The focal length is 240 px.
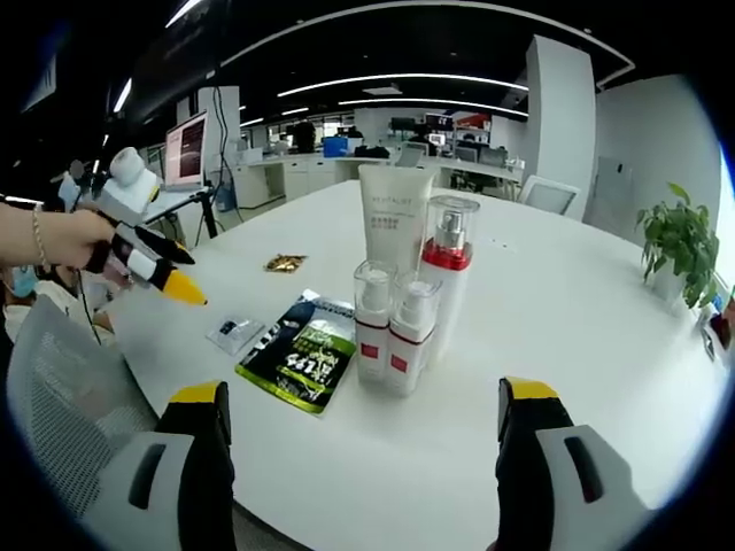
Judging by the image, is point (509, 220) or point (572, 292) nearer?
point (572, 292)

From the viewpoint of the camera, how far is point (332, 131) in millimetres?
5315

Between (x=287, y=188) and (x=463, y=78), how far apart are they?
4.094 m

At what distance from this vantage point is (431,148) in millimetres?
3357

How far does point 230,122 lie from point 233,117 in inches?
5.22

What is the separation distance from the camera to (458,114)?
454.7 centimetres

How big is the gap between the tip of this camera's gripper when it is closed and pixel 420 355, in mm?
58

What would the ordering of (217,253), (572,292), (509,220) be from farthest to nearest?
(509,220)
(217,253)
(572,292)

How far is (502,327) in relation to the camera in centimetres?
28.1

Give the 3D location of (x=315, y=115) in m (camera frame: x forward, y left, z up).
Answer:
(5.034, 1.221, 4.038)

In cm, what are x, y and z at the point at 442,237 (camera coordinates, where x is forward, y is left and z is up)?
(17.9, -6.0, 3.0)

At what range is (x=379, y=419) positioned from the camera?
19.0 cm

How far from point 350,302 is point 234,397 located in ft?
0.651

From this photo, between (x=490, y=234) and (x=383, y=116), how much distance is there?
5.949 m

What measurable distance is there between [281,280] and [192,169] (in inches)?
20.82

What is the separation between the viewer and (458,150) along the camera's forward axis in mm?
3509

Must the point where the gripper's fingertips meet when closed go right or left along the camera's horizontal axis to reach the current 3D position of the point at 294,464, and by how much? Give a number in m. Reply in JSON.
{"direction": "left", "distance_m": 0.068}

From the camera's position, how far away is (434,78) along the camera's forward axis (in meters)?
3.699

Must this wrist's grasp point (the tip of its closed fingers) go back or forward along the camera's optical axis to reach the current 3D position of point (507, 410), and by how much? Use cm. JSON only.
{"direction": "back", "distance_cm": 5.4}

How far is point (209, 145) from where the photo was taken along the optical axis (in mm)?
3156

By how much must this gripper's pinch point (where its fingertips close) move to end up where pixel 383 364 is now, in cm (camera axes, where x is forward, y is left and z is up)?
(7.0, -0.5, -2.0)

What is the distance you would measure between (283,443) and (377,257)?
0.617 ft

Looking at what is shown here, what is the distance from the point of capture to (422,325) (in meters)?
0.161

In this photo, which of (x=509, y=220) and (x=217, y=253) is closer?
(x=217, y=253)

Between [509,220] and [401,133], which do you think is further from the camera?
[401,133]

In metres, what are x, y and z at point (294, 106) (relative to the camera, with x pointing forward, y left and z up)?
(4.692, 1.693, 4.159)

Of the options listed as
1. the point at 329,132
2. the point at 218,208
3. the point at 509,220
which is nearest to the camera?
the point at 509,220
